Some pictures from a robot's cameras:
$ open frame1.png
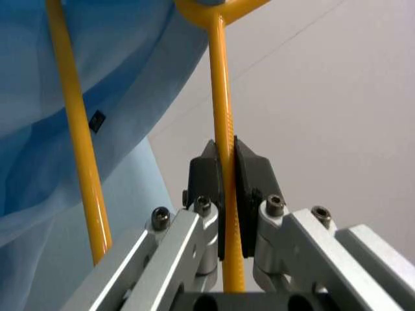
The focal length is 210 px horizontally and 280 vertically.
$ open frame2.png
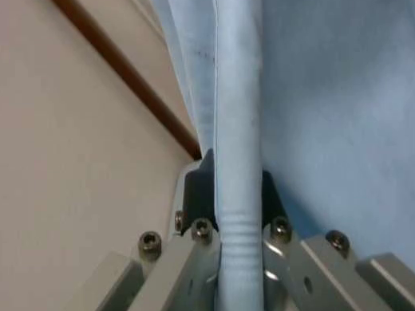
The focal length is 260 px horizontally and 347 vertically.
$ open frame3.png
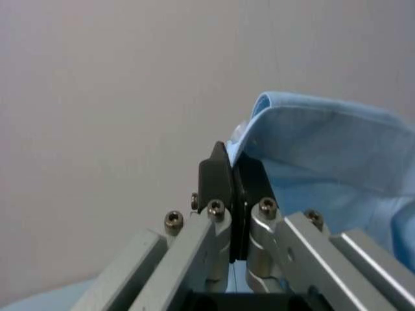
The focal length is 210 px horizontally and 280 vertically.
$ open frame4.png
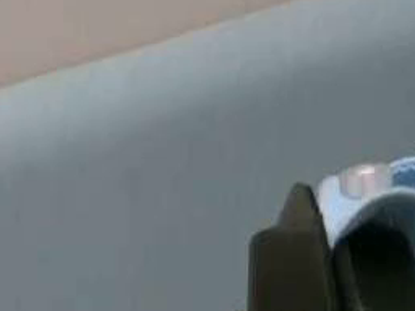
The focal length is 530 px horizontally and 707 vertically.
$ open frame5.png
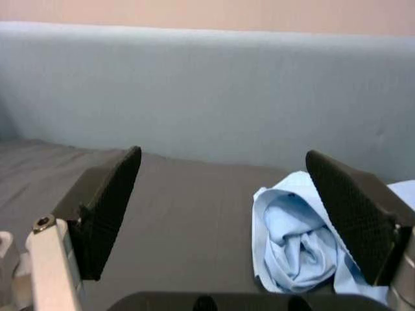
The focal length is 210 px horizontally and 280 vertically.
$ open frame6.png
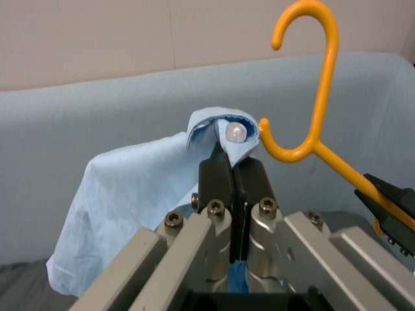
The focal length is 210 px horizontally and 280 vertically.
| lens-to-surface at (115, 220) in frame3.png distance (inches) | 29.8 |
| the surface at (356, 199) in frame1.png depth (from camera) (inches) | 22.7 |
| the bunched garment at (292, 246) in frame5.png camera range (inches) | 17.1 |
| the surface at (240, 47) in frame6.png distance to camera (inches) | 23.5 |
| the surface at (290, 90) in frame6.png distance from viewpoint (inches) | 21.5 |
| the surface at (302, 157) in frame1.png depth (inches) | 23.7 |
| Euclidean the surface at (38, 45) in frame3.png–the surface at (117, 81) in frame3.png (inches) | 9.8 |
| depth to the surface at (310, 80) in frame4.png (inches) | 20.2 |
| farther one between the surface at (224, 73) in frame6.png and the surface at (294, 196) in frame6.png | surface at (294, 196) in frame6.png |
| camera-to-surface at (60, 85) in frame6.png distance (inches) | 23.0 |
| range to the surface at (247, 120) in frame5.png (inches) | 30.5 |
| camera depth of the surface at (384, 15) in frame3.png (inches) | 21.6 |
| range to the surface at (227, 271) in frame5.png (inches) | 16.7 |
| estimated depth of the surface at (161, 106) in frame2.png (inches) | 32.1 |
